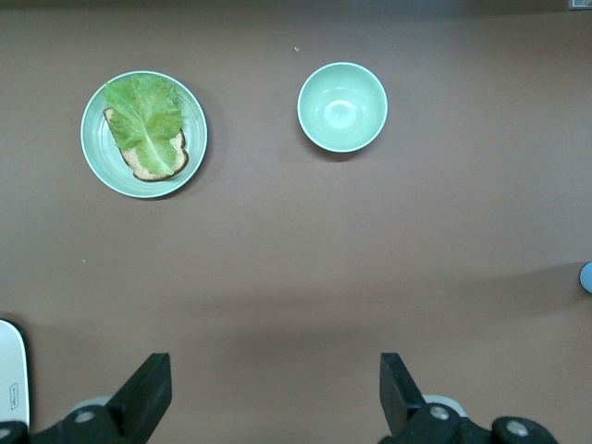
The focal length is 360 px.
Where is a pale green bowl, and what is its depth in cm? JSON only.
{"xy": [342, 99], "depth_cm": 57.6}
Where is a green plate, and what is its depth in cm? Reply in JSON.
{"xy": [102, 153], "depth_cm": 57.4}
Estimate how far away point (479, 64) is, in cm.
59.2
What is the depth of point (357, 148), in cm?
54.1
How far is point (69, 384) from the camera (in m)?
0.603
